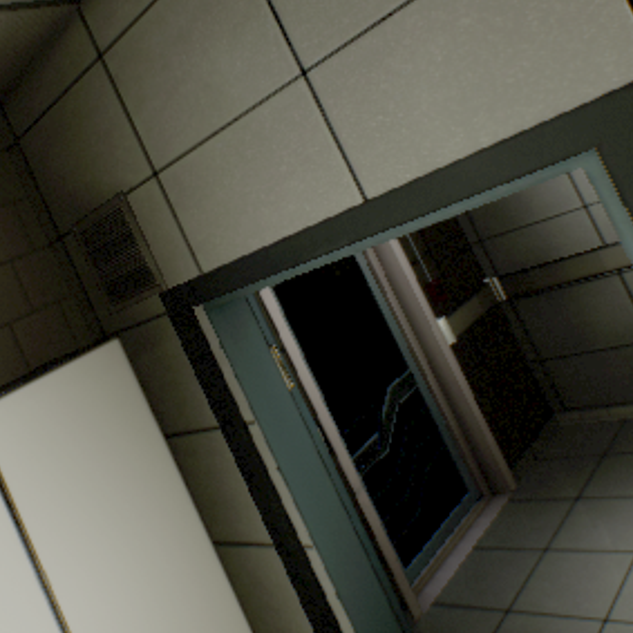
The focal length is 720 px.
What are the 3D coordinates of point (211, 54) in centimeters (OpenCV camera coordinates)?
(-33, -83, 214)

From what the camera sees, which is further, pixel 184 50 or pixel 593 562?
pixel 593 562

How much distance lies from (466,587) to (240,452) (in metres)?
2.11

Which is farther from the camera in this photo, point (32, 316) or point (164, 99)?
point (32, 316)

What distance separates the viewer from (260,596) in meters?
3.15

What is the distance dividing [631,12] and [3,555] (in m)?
2.23

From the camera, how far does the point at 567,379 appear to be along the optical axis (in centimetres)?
561

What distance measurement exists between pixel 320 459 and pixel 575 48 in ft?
6.07

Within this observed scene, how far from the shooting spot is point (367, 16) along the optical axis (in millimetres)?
1777

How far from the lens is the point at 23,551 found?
229cm

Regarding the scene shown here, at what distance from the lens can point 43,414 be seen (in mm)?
2406

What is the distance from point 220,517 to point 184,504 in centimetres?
43

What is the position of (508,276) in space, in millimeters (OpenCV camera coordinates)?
(1372, -342, 5465)

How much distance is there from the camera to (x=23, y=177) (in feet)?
10.2

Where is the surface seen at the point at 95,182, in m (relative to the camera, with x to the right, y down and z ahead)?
(-0.91, -0.55, 2.78)

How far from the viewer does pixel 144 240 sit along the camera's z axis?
271 centimetres

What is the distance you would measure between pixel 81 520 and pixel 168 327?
765mm

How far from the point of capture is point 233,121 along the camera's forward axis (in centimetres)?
220

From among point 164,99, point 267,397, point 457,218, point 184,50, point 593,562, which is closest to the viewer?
point 184,50

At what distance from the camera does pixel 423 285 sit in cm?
508

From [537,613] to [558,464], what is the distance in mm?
1491

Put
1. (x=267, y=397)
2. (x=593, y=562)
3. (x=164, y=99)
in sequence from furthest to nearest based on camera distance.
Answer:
(x=593, y=562) > (x=267, y=397) > (x=164, y=99)

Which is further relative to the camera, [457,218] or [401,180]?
[457,218]
